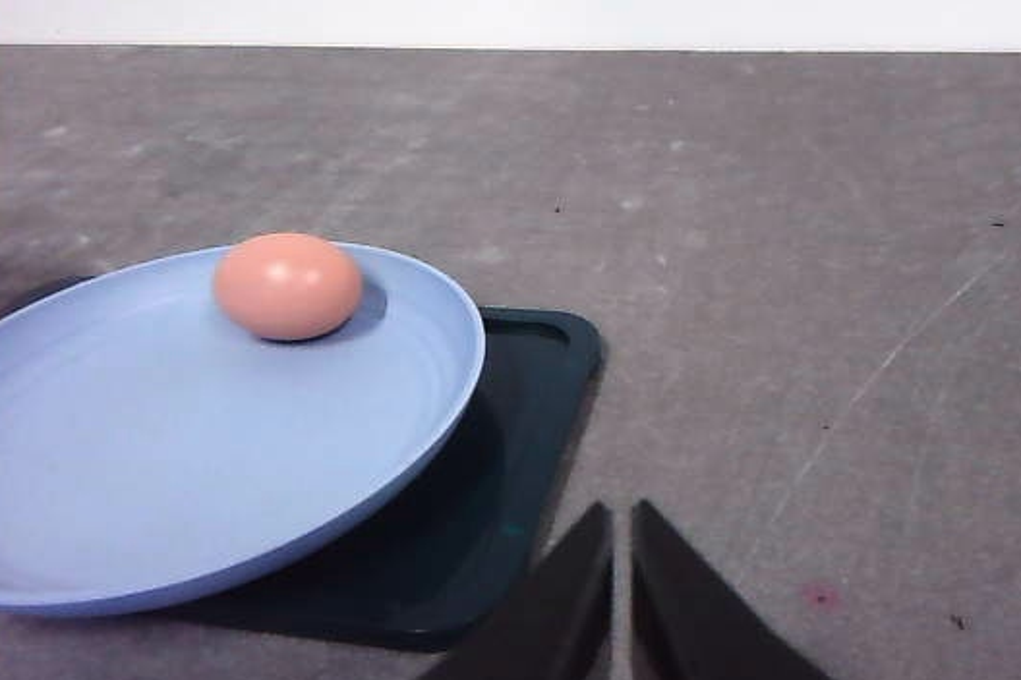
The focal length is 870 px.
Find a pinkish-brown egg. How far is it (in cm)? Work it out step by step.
Position in the image: (289, 286)
Edges: (213, 285), (360, 285)
Apparent size = 360 - 213 = 147 px
Physical size ≈ 5.5 cm
Depth = focal length * physical size / apparent size = 870 * 5.5 / 147 = 32.6 cm
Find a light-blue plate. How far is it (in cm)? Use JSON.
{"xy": [178, 454], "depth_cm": 30.6}
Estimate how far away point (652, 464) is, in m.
0.307
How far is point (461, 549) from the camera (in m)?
0.270
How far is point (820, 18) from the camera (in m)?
0.689
